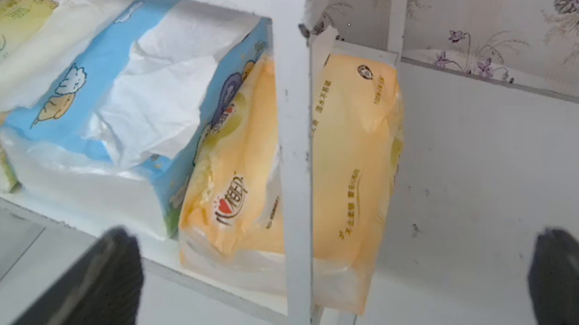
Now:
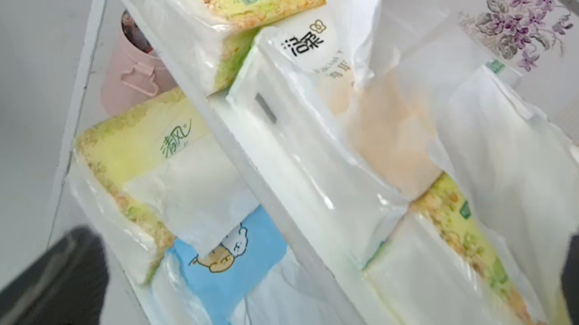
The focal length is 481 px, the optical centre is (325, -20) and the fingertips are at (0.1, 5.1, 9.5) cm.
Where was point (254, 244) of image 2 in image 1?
[93, 73]
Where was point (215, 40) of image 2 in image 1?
out of view
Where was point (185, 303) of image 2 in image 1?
[36, 155]
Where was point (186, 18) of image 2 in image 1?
out of view
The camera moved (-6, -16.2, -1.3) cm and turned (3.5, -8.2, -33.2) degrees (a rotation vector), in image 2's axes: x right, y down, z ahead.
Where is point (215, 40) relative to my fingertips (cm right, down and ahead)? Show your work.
In image 1: out of view, so can't triangulate
Estimated depth ~ 21.1 cm
Right of the camera ~ -4.9 cm
Down from the camera ~ 2.5 cm
Offset = (right, down, depth) - fingertips = (-4.9, 2.5, 21.1) - (0.1, 5.1, 9.5) = (-5.0, -2.6, 11.6) cm
Between the fingers? no
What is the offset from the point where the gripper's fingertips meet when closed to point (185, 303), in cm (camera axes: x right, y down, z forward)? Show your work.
In image 1: (36, 155)
Lens distortion: small
Corrected for the turn = (36, 155) rotated by (-3.5, 8.2, 33.2) degrees = (65, 14)
Disparity in y = 14 - 303 = -289 px
Pixels from centre = 14 - (-20) = 34 px
Depth = (focal length * move down - pixels from centre * move ahead) / disparity = (481 * (-16.2) - 34 * (-1.3)) / (-289) = (-7792.2 - (-44.2)) / (-289) = -7748 / (-289) = 26.8 cm
Right of the camera ~ -7.8 cm
Down from the camera ~ 16.8 cm
Offset = (right, down, depth) - fingertips = (-7.8, 16.8, 26.8) - (0.1, 5.1, 9.5) = (-7.9, 11.7, 17.3) cm
Between the fingers? no
